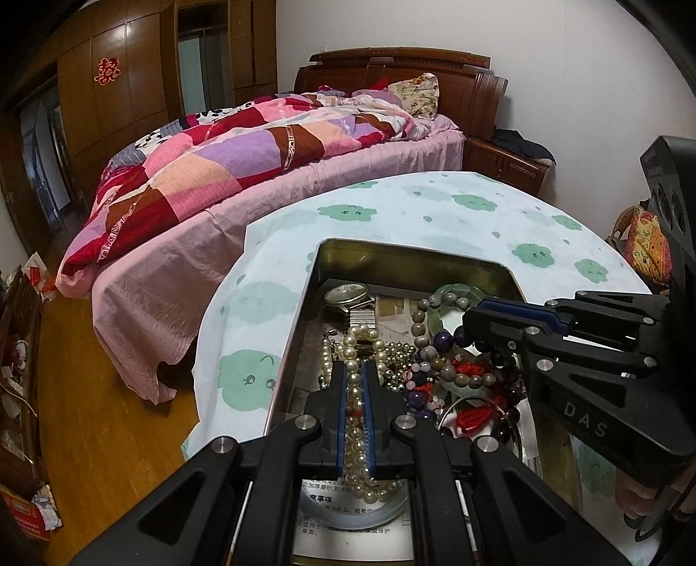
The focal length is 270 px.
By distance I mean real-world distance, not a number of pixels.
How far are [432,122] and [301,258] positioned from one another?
1.60 meters

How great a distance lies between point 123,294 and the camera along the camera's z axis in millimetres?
492

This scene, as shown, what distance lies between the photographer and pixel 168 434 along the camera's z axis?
0.65 metres

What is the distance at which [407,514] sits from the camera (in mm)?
103

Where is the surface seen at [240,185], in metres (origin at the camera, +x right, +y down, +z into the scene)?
(-0.320, -0.334, 0.681)

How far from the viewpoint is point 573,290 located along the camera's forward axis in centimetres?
23.3

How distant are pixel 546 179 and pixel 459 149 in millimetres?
586

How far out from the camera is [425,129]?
3.895 ft

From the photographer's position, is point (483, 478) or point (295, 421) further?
point (295, 421)

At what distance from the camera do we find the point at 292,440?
0.230 ft

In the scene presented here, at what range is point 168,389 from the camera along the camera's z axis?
0.70m

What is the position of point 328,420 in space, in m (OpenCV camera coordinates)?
(-0.008, 0.040, 0.083)

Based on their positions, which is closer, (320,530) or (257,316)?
(320,530)

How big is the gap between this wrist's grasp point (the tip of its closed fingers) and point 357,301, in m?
0.06

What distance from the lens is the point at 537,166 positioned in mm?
1120

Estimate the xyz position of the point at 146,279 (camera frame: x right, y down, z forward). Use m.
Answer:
(-0.518, -0.053, 0.532)

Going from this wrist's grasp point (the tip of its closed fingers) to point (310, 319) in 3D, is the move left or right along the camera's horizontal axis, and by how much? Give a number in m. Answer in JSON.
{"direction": "left", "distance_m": 0.028}

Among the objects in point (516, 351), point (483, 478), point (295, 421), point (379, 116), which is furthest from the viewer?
point (379, 116)

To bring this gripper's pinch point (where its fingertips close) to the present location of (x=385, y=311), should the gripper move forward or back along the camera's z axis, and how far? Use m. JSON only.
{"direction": "forward", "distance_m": 0.074}

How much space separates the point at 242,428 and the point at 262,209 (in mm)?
695

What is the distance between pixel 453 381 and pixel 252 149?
838 millimetres

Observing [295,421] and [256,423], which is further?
[256,423]

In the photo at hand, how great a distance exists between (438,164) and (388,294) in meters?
1.35

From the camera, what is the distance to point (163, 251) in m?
0.55

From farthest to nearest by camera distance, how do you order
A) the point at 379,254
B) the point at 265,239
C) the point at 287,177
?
the point at 287,177, the point at 265,239, the point at 379,254

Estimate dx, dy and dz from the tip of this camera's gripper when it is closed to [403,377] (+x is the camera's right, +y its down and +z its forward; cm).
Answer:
(3.1, 1.1, 2.0)

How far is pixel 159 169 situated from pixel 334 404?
1000mm
